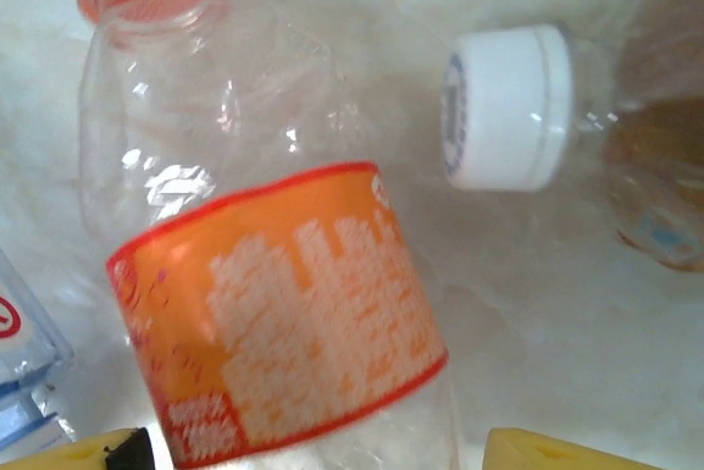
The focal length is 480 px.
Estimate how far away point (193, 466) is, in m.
0.077
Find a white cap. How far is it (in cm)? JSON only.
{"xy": [508, 98], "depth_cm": 8.2}
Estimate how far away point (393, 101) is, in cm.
12.8
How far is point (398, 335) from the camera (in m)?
0.081
